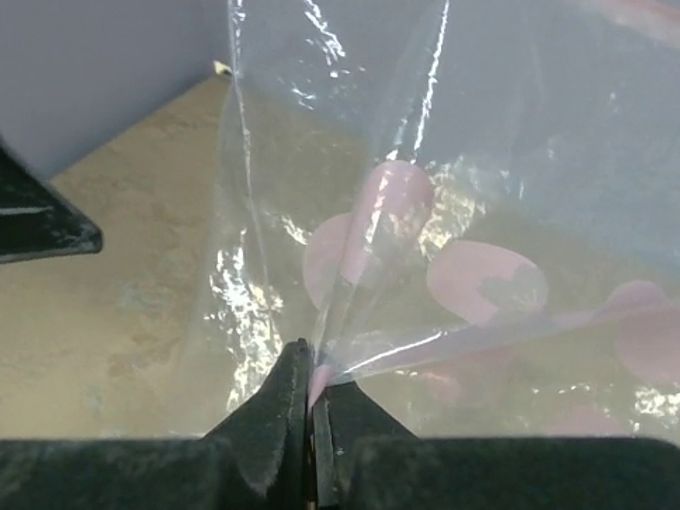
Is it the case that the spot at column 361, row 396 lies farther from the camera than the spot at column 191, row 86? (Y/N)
N

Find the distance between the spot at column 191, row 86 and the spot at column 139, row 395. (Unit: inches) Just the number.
20.8

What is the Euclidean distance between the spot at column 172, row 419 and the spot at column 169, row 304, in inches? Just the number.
5.0

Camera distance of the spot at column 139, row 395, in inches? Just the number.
21.3

